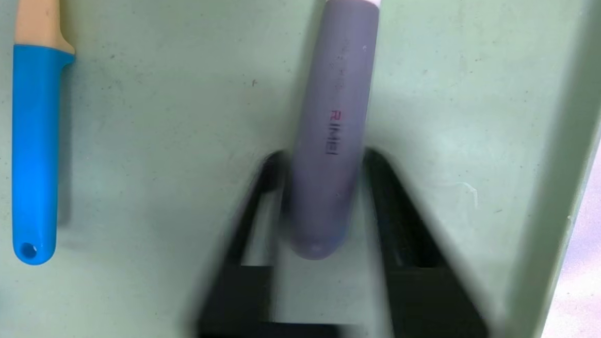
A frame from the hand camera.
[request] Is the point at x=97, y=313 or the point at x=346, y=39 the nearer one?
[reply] The point at x=346, y=39 sits closer.
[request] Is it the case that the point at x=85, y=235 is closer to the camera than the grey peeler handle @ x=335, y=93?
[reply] nope
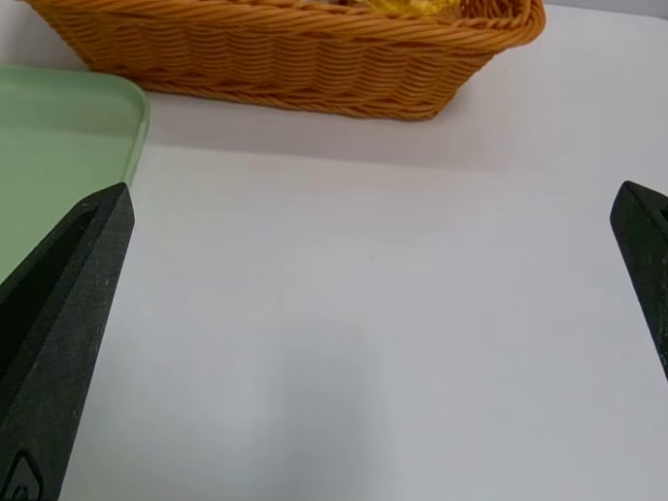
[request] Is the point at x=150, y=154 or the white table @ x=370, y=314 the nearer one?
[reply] The white table @ x=370, y=314 sits closer.
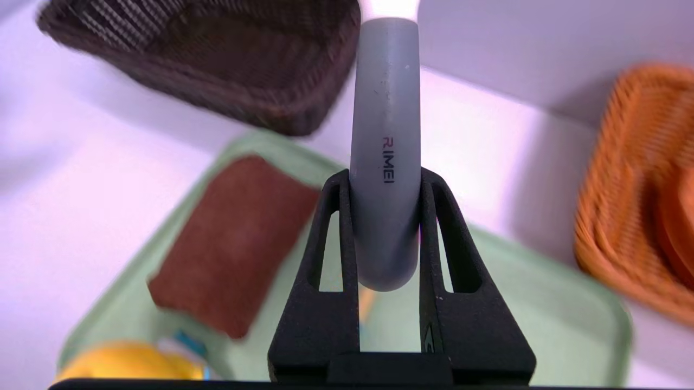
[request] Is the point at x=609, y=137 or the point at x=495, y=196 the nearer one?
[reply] The point at x=609, y=137 sits closer.
